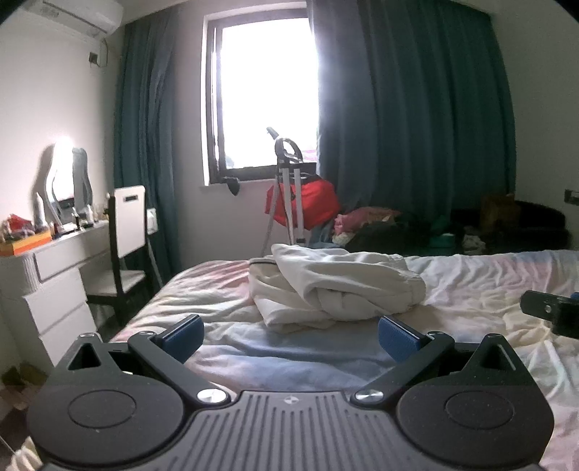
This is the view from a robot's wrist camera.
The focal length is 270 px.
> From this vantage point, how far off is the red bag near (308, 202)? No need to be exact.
I'd say 145cm.
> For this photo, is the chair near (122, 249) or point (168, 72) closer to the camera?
Going with the chair near (122, 249).
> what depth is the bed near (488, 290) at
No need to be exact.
56cm.
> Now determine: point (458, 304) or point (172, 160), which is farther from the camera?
Point (172, 160) sits farther back.
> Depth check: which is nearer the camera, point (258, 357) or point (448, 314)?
The nearer one is point (258, 357).
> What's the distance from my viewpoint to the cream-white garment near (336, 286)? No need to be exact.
53cm, roughly.
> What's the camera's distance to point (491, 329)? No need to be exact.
Estimated at 41cm.
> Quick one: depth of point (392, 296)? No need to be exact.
The depth is 53cm.
